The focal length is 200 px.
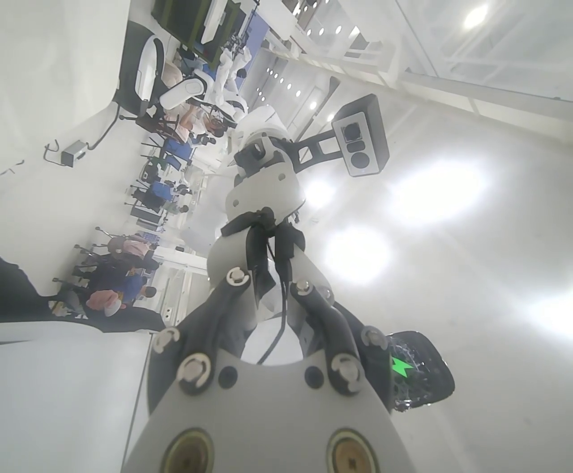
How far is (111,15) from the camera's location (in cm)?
32.4

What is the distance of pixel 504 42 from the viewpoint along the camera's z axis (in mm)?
3597

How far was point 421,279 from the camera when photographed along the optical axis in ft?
12.87

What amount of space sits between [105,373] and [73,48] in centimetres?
43.5

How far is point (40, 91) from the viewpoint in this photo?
0.25 metres

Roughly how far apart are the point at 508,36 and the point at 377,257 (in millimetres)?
4581

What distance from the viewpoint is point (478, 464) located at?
8.933ft

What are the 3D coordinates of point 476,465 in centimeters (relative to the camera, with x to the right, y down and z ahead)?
(275.3, 315.0, 272.5)

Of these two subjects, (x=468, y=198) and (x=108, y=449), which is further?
(x=468, y=198)

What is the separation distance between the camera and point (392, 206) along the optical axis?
451.2cm

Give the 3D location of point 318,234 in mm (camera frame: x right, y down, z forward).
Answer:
(1197, 0, 5601)

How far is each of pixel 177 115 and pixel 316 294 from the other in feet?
10.20

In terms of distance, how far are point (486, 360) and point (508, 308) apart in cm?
85.0

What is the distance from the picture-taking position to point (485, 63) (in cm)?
375.1

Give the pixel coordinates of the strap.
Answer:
(283, 308)

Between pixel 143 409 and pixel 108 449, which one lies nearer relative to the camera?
pixel 108 449

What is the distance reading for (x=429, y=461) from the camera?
3.02 metres

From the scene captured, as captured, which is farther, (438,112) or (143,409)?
(438,112)
